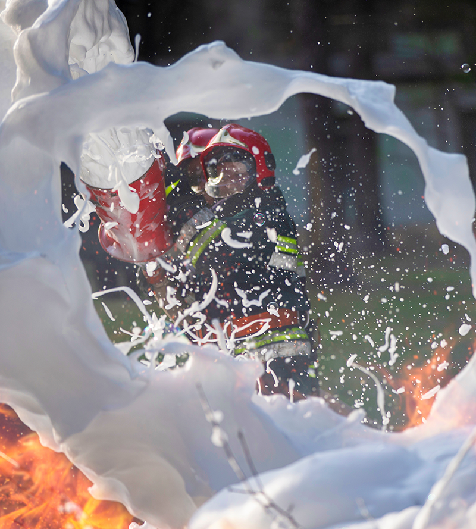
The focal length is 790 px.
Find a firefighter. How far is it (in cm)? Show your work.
Location: (243, 262)
Edge pixels: (214, 135), (276, 390)
Size in the image = √((276 − 214)² + (390 − 135)²) = 262 px
Actual size ≈ 89.7 cm
Depth = focal length × actual size / size in the image = 790 × 89.7 / 262 = 270.5 cm
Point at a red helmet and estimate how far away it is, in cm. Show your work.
Location: (247, 145)
Edge pixels: (216, 133), (275, 168)
Size in the image = √((275 − 216)² + (168 − 133)²) = 69 px
Actual size ≈ 23.6 cm
Depth = focal length × actual size / size in the image = 790 × 23.6 / 69 = 270.2 cm
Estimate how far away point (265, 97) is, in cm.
172.4
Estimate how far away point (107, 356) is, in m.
1.667
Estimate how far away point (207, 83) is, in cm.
172.4
